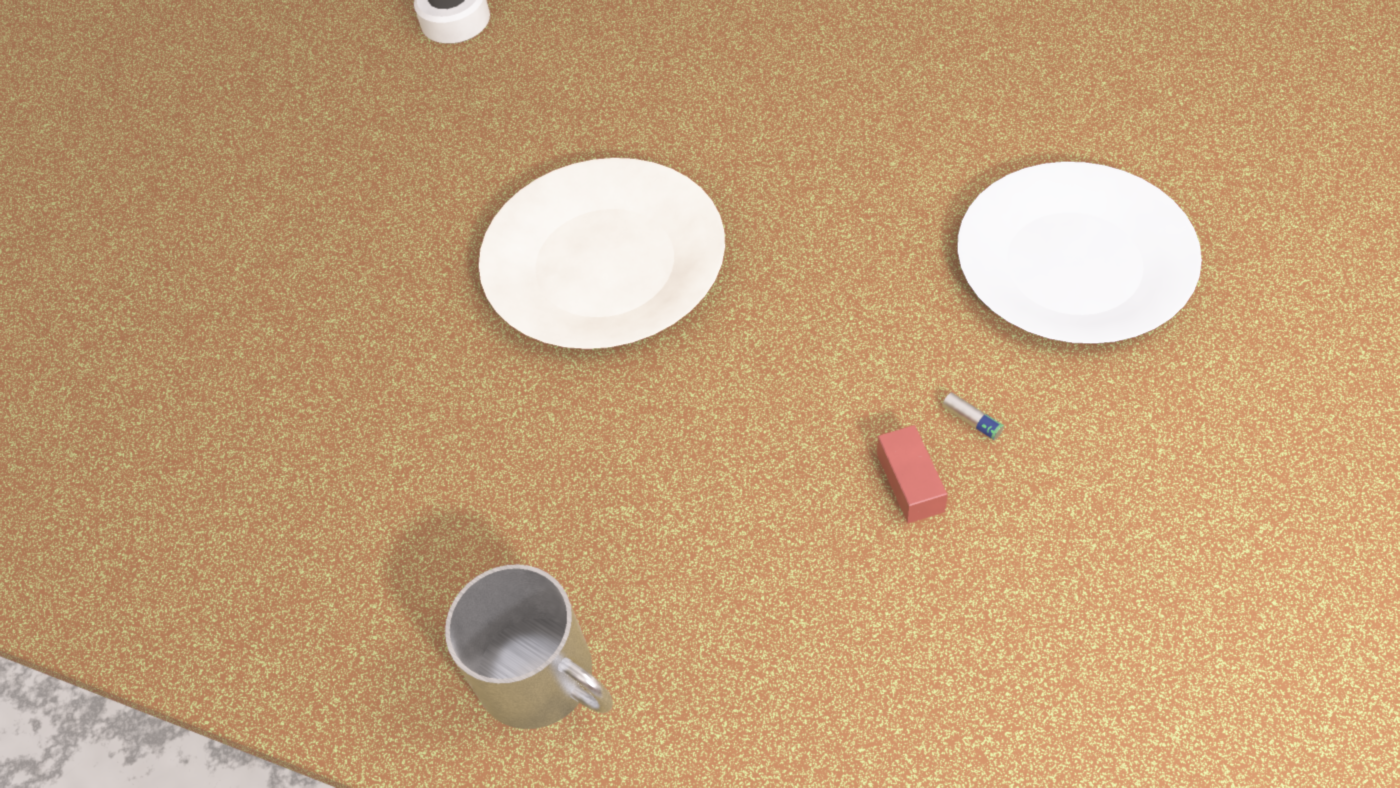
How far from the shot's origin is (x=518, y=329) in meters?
1.096

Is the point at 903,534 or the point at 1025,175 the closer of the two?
the point at 903,534

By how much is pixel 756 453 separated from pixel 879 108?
401mm

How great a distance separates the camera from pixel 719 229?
113.9cm

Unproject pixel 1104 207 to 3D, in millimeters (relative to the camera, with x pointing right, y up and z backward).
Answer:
(355, 164, -1131)

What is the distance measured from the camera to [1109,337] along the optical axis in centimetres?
103.7

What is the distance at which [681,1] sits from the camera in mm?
1349

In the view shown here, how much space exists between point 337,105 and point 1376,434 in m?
0.997

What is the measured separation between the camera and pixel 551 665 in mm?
855

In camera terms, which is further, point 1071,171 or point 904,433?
point 1071,171

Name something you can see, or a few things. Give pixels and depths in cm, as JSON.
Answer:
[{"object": "plate", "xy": [601, 253], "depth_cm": 115.9}, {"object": "box", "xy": [911, 474], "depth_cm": 97.4}]

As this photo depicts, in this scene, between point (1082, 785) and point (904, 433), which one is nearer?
point (1082, 785)

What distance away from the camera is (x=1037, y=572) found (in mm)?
952

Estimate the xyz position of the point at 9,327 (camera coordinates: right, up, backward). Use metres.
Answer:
(-0.632, 0.061, -1.179)

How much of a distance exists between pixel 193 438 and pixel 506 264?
30.4cm

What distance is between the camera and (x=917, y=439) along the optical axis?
991 millimetres

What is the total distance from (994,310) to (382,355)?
524mm

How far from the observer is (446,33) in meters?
1.329
